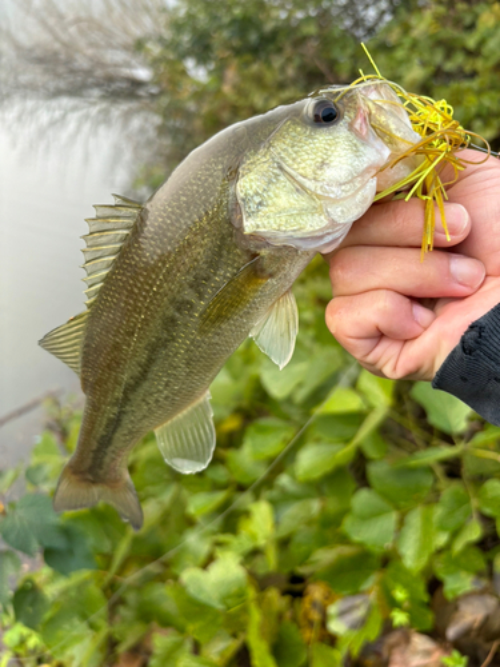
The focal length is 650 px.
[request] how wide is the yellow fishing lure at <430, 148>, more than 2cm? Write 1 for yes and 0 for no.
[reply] 1
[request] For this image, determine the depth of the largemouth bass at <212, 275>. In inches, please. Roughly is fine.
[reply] about 11in
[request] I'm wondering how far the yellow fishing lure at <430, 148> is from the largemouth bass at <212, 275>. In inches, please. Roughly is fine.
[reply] about 4in
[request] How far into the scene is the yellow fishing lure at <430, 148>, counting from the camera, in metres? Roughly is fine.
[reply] about 0.24m
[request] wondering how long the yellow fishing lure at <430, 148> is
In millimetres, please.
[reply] about 83mm
